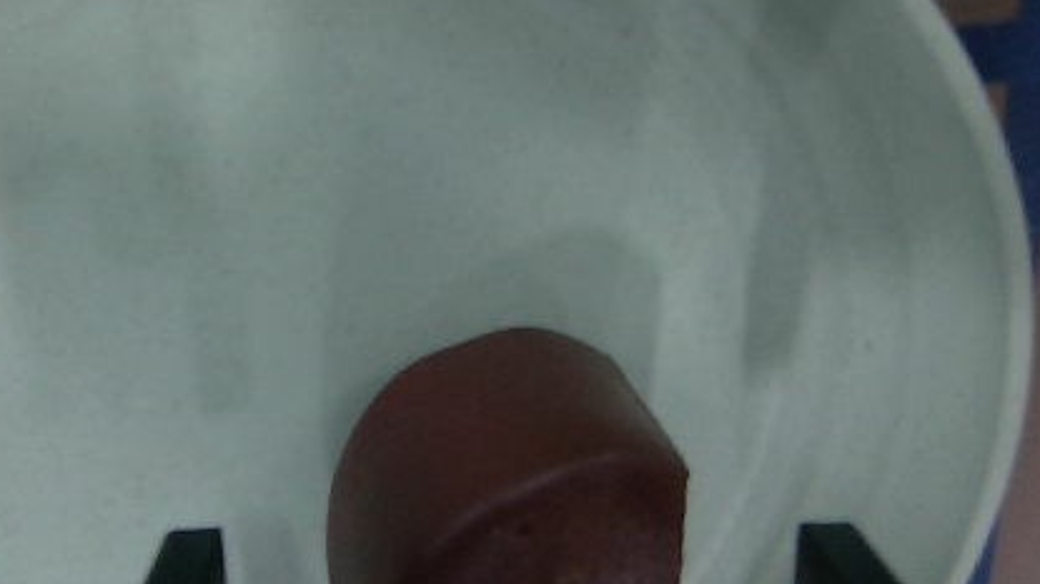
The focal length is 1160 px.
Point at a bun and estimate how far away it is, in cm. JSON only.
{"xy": [509, 542], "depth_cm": 13.8}
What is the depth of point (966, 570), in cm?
17.1
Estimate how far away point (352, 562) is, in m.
0.155
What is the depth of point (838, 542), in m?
0.144
